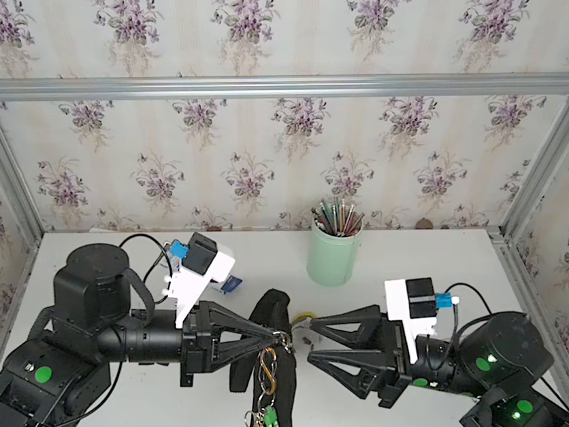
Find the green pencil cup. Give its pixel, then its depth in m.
(331, 263), 1.118 m
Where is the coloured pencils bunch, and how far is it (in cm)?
(339, 218), 107.3 cm
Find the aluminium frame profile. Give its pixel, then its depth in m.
(449, 80), 0.964 m
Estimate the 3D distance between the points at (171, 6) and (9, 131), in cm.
45.3
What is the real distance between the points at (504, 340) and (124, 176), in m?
0.924
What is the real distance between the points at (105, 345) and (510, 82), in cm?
92.2
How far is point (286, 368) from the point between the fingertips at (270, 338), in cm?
4.2
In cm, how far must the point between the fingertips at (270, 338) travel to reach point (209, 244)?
13.2
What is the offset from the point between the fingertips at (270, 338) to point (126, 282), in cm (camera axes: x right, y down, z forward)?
-13.9, -6.4, -8.0
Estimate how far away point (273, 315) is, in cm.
72.3
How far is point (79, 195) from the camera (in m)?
1.200
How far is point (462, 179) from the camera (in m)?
1.173
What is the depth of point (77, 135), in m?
1.078
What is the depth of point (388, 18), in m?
0.903
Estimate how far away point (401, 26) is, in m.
0.915
